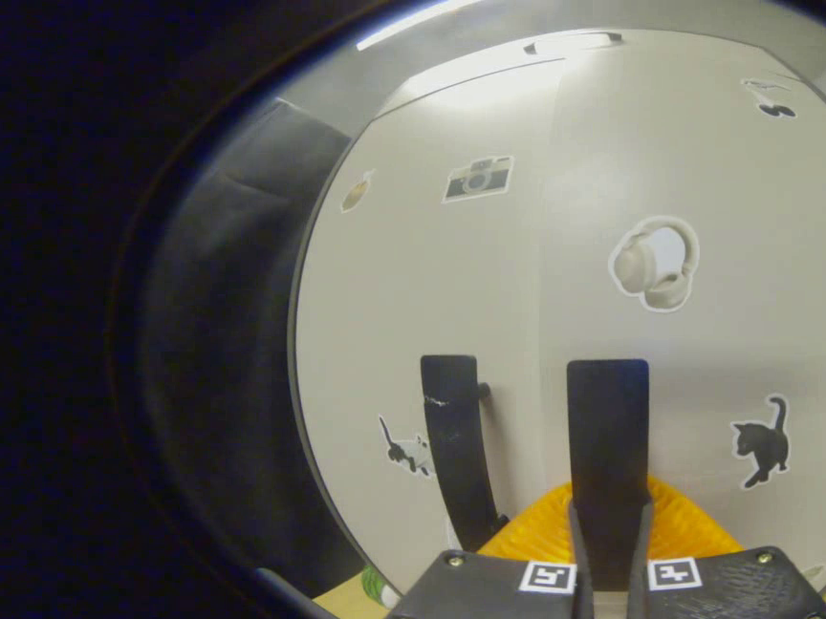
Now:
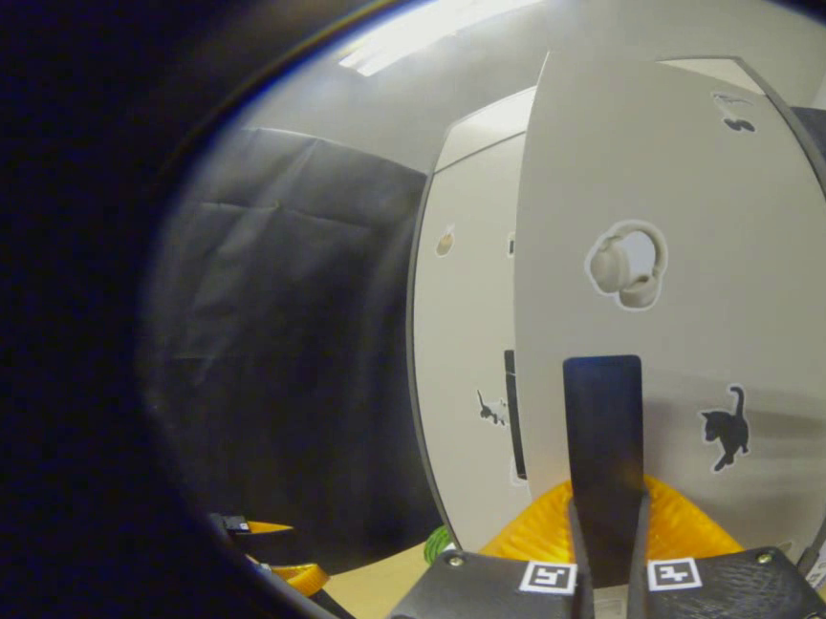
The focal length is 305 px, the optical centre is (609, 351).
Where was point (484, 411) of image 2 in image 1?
[394, 451]
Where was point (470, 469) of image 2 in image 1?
[388, 528]
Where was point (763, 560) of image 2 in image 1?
on the gripper
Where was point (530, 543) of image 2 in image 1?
on the gripper
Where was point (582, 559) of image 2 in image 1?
on the gripper
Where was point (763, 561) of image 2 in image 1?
on the gripper
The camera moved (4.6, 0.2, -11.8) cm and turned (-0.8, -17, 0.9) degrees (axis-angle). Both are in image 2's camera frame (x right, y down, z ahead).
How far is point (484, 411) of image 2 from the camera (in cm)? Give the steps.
In image 1: (394, 451)
Lens distortion: too large to triangulate
Depth: about 31.8 cm
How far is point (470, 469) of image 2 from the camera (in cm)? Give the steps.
In image 1: (388, 528)
Lens distortion: too large to triangulate
Depth: about 33.4 cm
